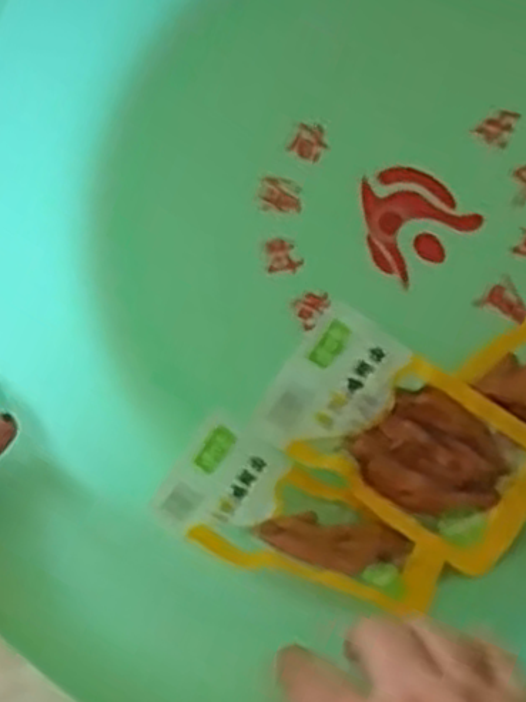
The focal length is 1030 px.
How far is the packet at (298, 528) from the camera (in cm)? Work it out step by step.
Edges: (179, 460), (427, 603)
Real span ≈ 14.1 cm
Apparent span = sqrt((427 - 179)^2 + (603 - 460)^2) = 286 px
Depth = focal length * real span / apparent span = 1030 * 14.1 / 286 = 50.8 cm
